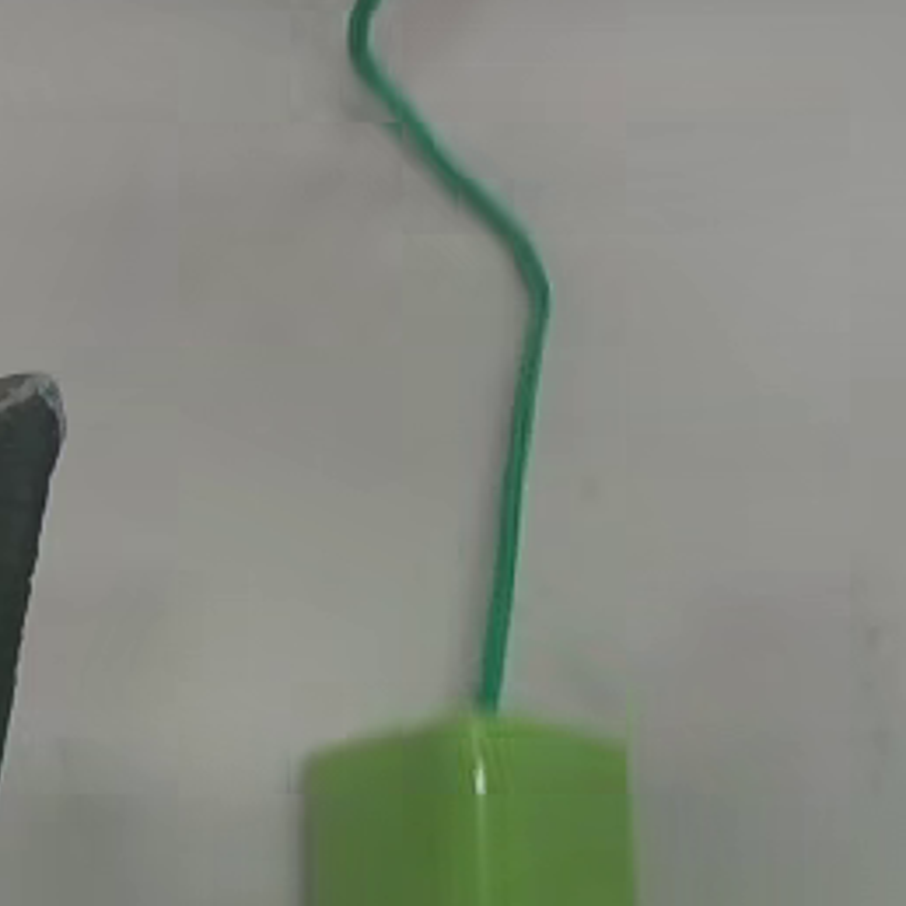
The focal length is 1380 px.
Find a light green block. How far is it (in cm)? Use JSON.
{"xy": [466, 841], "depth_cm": 11.9}
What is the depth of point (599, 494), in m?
0.148
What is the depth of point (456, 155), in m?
0.169
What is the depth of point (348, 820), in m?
0.130
